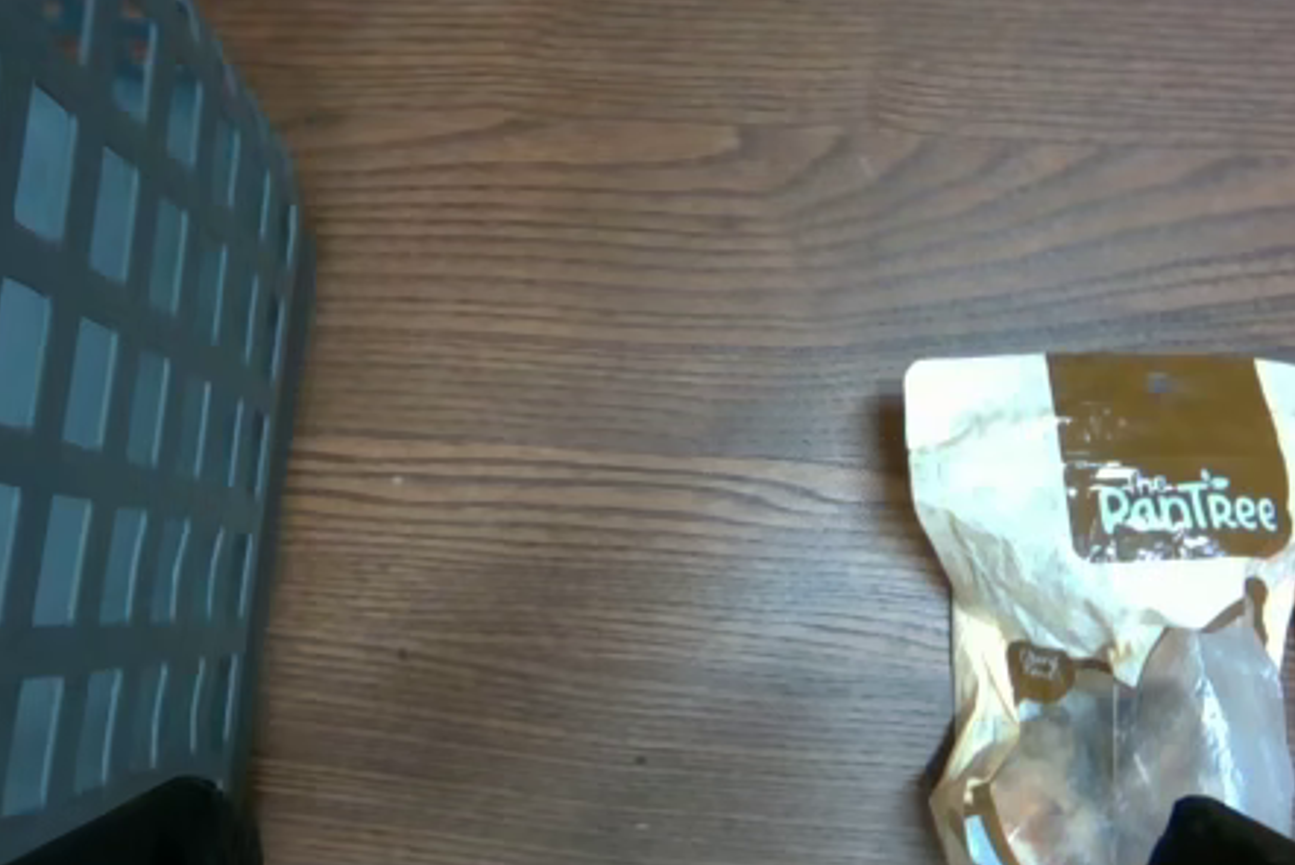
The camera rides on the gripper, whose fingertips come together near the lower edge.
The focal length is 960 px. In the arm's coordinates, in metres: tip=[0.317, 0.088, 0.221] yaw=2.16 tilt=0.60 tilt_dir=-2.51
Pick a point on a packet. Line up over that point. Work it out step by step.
Packet: at (1138, 485)
Where the gripper would land: (712, 698)
Gap right in the image ≈ 0.123 m
Gap up in the image ≈ 0.065 m
Image right, in the arm's axes = (cos(yaw), sin(yaw)) = (cos(2.16), sin(2.16)) = (-0.556, 0.831)
Image up, in the arm's axes = (-sin(yaw), cos(yaw)) = (-0.831, -0.556)
Move = gap right × image right + gap up × image up = 0.123 × (-0.556, 0.831) + 0.065 × (-0.831, -0.556) = (-0.122, 0.066) m
New position = tip + move = (0.317, 0.088) + (-0.122, 0.066) = (0.195, 0.154) m
Distance to move = √((-0.122)² + 0.066²) = 0.139 m
Lined up before moving (within 0.02 m)? 0.139 ≥ 0.02, so no
